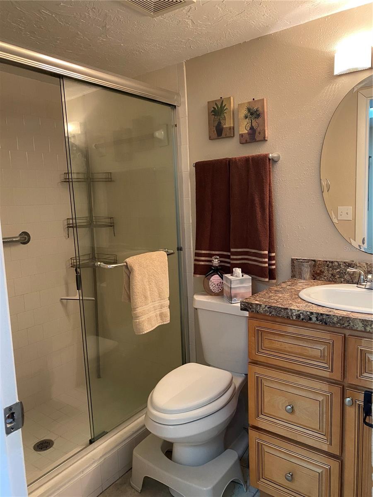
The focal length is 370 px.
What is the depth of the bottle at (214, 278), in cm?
207.5
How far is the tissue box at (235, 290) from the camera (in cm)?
197.0
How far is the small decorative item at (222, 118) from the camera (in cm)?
198.1
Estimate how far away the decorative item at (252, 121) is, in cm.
187.5
